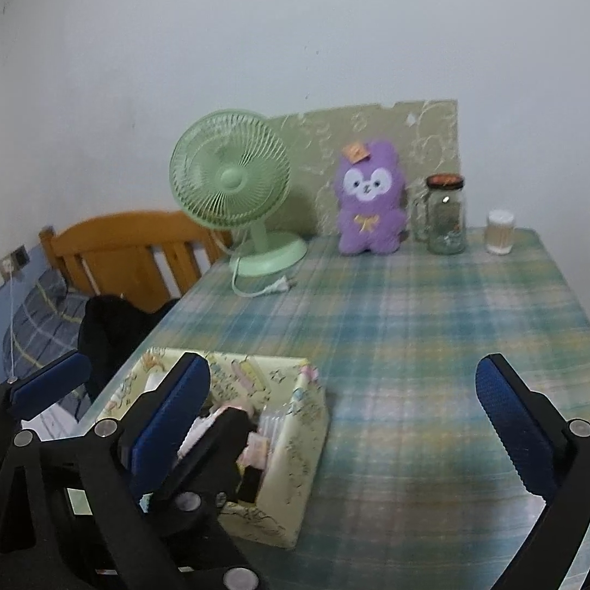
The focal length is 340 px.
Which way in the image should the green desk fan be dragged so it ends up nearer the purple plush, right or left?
Right
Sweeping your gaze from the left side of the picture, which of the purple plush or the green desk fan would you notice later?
The purple plush
